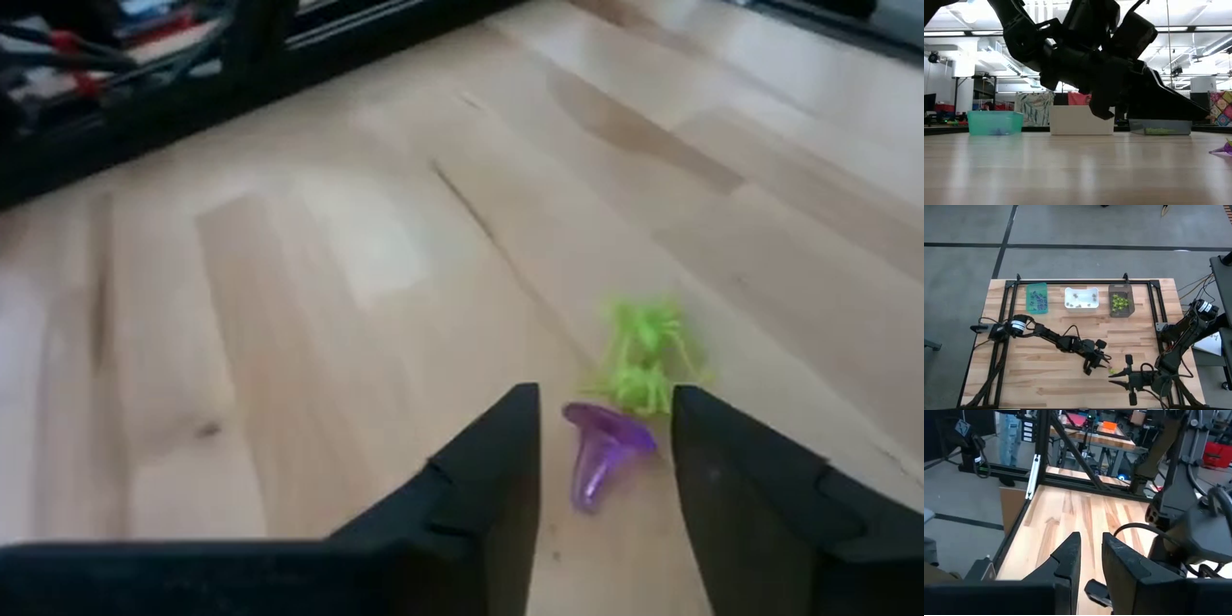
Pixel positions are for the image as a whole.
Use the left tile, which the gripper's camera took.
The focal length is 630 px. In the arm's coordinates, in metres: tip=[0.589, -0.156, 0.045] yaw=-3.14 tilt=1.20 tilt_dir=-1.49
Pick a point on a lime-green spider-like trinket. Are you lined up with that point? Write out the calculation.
Lime-green spider-like trinket: pixel (647, 348)
Spot straight below the gripper: (634, 527)
Error right in the picture ≈ 0.009 m
Error up in the picture ≈ 0.043 m
Picture right, in the arm's axes = (cos(yaw), sin(yaw)) = (cos(-3.14), sin(-3.14)) = (-1.000, -0.002)
Picture up, in the arm's axes = (-sin(yaw), cos(yaw)) = (0.002, -1.000)
Move = error right × picture right + error up × picture up = 0.009 × (-1.000, -0.002) + 0.043 × (0.002, -1.000) = (-0.009, -0.043) m
New position = tip + move = (0.589, -0.156) + (-0.009, -0.043) = (0.580, -0.199) m
Length of the move = √((-0.009)² + (-0.043)²) = 0.044 m
Lined up (within 0.02 m)? 0.044 ≥ 0.02, so no
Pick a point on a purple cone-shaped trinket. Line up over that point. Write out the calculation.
Purple cone-shaped trinket: pixel (600, 450)
Spot straight below the gripper: (634, 527)
Error right in the picture ≈ -0.005 m
Error up in the picture ≈ 0.019 m
Picture right, in the arm's axes = (cos(yaw), sin(yaw)) = (cos(-3.14), sin(-3.14)) = (-1.000, -0.002)
Picture up, in the arm's axes = (-sin(yaw), cos(yaw)) = (0.002, -1.000)
Move = error right × picture right + error up × picture up = -0.005 × (-1.000, -0.002) + 0.019 × (0.002, -1.000) = (0.005, -0.019) m
New position = tip + move = (0.589, -0.156) + (0.005, -0.019) = (0.594, -0.175) m
Length of the move = √(0.005² + (-0.019)²) = 0.01965 m
Lined up before the move (within 0.02 m)? 0.01965 < 0.02, so yes
